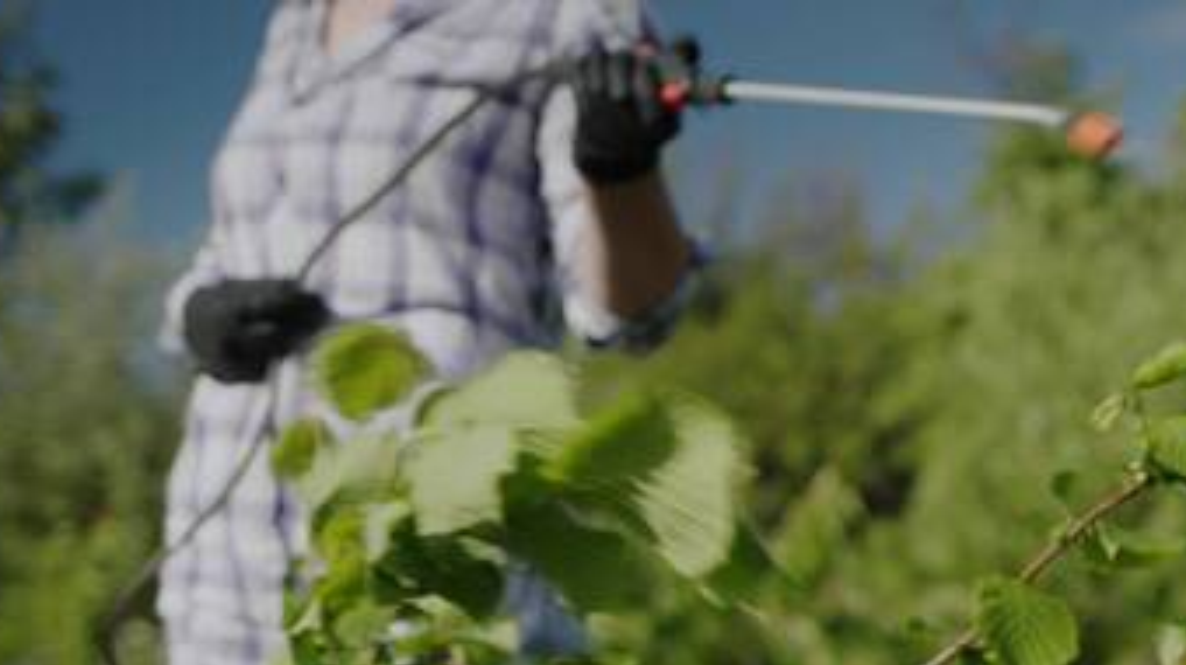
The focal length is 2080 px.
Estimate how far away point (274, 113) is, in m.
2.12
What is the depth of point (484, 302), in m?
2.07
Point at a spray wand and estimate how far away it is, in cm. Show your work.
Location: (858, 99)
Edges: (662, 78), (1121, 131)
Apparent size = √((1121 − 662)² + (131 − 78)²) = 462 px
Real size ≈ 39.0 cm
Distance = focal length × real size / apparent size = 2080 × 39.0 / 462 = 175.6 cm
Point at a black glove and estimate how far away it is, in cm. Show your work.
Location: (250, 327)
Edges: (187, 341), (327, 306)
Apparent size = √((327 − 187)² + (341 − 306)²) = 144 px
Real size ≈ 13.7 cm
Distance = focal length × real size / apparent size = 2080 × 13.7 / 144 = 197.9 cm
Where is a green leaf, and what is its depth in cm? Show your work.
Location: (662, 474)
Edges: (586, 421), (736, 530)
Apparent size = √((736 − 586)² + (530 − 421)²) = 185 px
Real size ≈ 8.7 cm
Distance = focal length × real size / apparent size = 2080 × 8.7 / 185 = 97.8 cm
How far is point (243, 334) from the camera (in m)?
1.97
